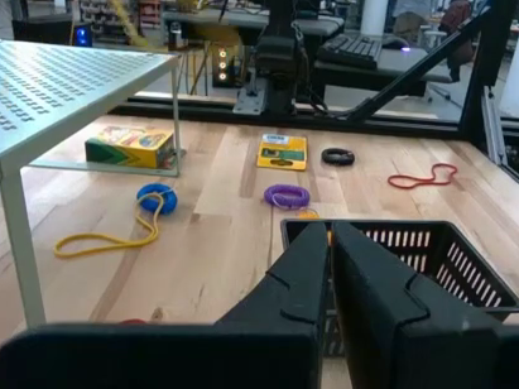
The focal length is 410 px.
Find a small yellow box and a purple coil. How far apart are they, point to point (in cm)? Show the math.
Small yellow box: pixel (125, 147), depth ≈ 54.4 cm
Purple coil: pixel (287, 197), depth ≈ 49.9 cm
Difference across the image ≈ 22.5 cm
Depth difference = 54.4 - 49.9 = 4.5 cm
Total distance = sqrt(difference across the image^2 + depth difference^2) = sqrt(22.5^2 + 4.5^2) = 22.9 cm
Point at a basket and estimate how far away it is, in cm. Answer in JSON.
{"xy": [428, 244], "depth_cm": 37.3}
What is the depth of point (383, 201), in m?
0.522
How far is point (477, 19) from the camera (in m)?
0.711
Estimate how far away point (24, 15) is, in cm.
420.6
